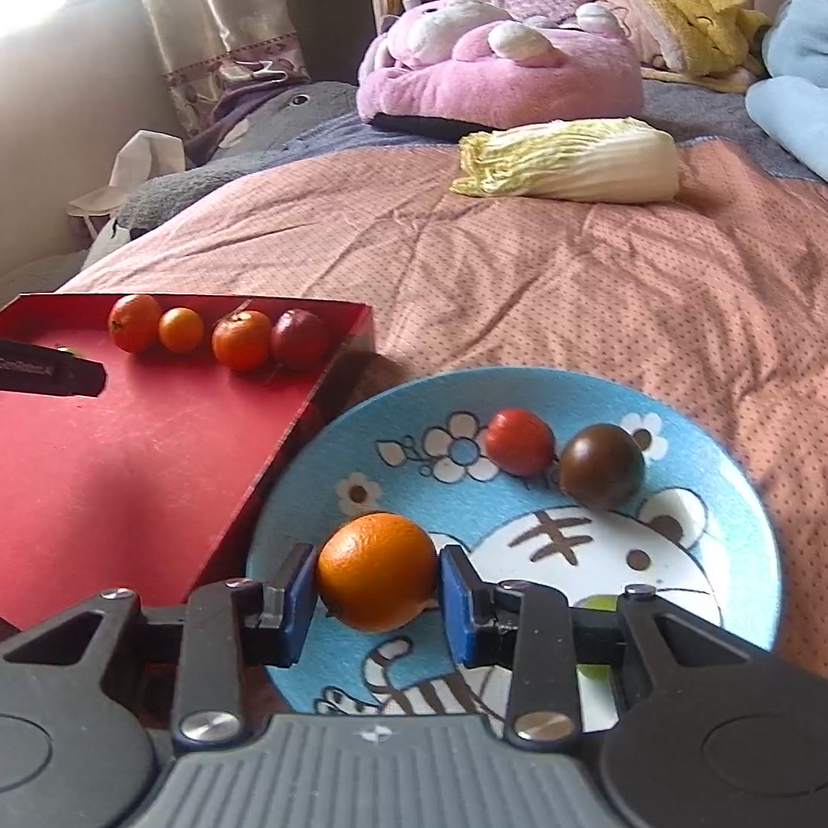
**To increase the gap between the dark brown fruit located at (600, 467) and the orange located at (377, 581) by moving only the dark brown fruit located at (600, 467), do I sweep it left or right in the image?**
Right

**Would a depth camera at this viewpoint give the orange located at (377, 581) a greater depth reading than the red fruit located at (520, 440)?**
No

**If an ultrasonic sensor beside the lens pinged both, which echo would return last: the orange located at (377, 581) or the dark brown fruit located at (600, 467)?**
The dark brown fruit

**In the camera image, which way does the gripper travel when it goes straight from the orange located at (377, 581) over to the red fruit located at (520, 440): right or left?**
Right

